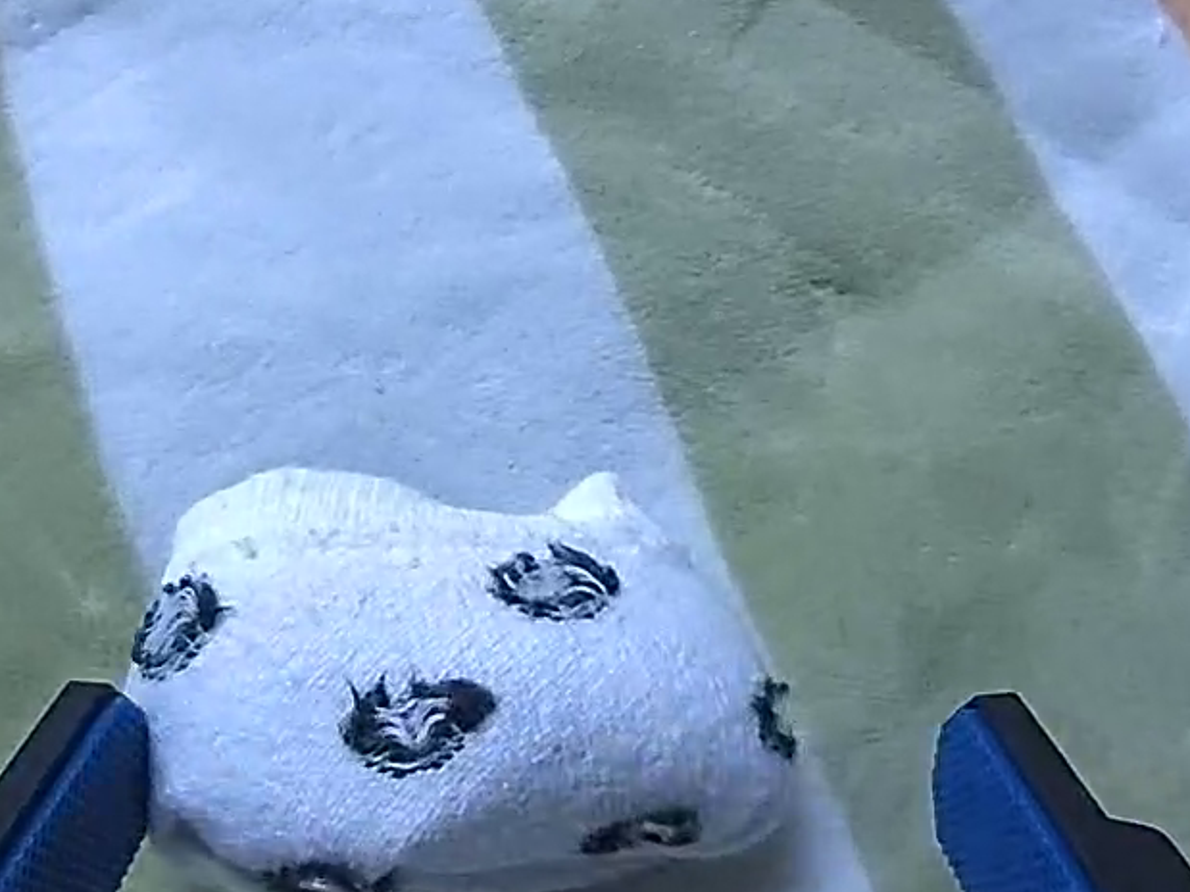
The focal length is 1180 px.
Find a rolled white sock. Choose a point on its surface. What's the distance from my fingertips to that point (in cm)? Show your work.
Where the fingertips would meet: pixel (551, 792), depth: about 13.1 cm
Rolled white sock: pixel (462, 708), depth: about 10.3 cm
Forward = object depth - fingertip depth = 10.3 - 13.1 = -2.8 cm
Right of the fingertips: about -0.8 cm
Down from the fingertips: about -1.5 cm
Total distance = sqrt(forward^2 + right^2 + down^2) = sqrt((-2.8)^2 + (-0.8)^2 + (-1.5)^2) = 3.3 cm
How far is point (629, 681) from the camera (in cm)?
10.7
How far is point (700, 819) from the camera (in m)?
0.110
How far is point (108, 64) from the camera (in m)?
0.141
